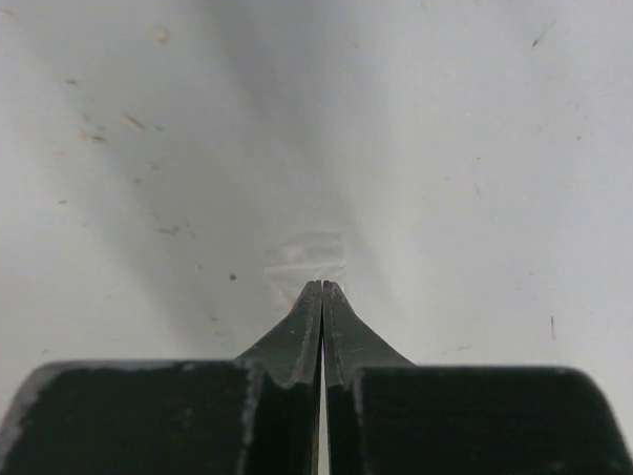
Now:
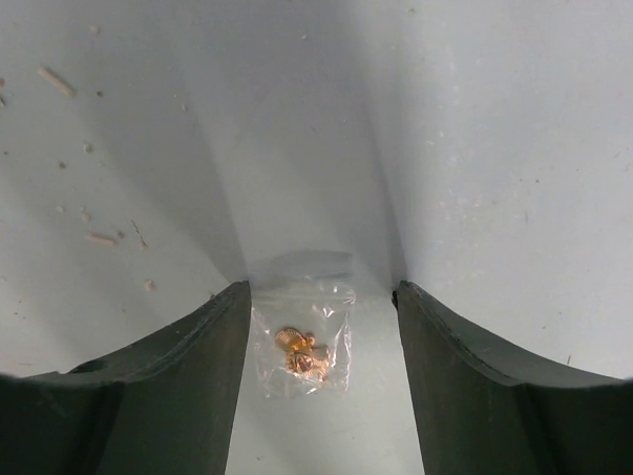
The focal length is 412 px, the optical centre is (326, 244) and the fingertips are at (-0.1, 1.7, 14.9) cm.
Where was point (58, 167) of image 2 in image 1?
[133, 182]
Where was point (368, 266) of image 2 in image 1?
[356, 242]
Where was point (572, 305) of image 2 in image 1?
[539, 266]
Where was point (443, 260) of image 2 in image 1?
[413, 232]
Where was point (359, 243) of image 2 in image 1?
[345, 224]
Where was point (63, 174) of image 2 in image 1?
[137, 187]
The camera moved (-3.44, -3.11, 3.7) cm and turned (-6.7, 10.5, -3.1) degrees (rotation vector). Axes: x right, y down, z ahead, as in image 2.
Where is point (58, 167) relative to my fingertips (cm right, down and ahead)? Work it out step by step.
Match in image 1: (133, 182)
Lens distortion: small
Without the rotation = (133, 182) rotated by (6.7, -10.5, 3.1) degrees = (29, 107)
Parallax in y = 107 - 167 = -60 px
Pixels from centre = 107 - 244 = -137 px
Depth = (focal length × move down - pixels from centre × move ahead) / parallax = (412 × (-3.11) - (-137) × 3.7) / (-60) = (-1281.32 - (-506.9)) / (-60) = -774.42 / (-60) = 12.9 cm
Right of the camera = (x - centre x) × depth / focal length = (58 - 326) × 12.9 / 412 = -8.4 cm
Down from the camera = (y - centre y) × depth / focal length = (167 - 244) × 12.9 / 412 = -2.4 cm
From the fingertips = (right, down, depth) - fingertips = (-8.4, -2.4, 12.9) - (-0.1, 1.7, 14.9) = (-8.3, -4.1, -2.0) cm
Is that point where the fingertips would close? no
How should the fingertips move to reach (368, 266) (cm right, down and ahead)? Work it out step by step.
Match in image 1: (356, 242)
Lens distortion: small
Without the rotation = (356, 242) rotated by (6.7, -10.5, 3.1) degrees = (282, 193)
Parallax in x = 282 - 368 = -86 px
Pixels from centre = 282 - 326 = -44 px
Depth = (focal length × move right - pixels from centre × move ahead) / parallax = (412 × (-3.44) - (-44) × 3.7) / (-86) = (-1417.28 - (-162.8)) / (-86) = -1254.48 / (-86) = 14.6 cm
Right of the camera = (x - centre x) × depth / focal length = (368 - 326) × 14.6 / 412 = 1.5 cm
Down from the camera = (y - centre y) × depth / focal length = (266 - 244) × 14.6 / 412 = 0.8 cm
From the fingertips = (right, down, depth) - fingertips = (1.5, 0.8, 14.6) - (-0.1, 1.7, 14.9) = (1.6, -0.9, -0.3) cm
Is that point where the fingertips would close? maybe
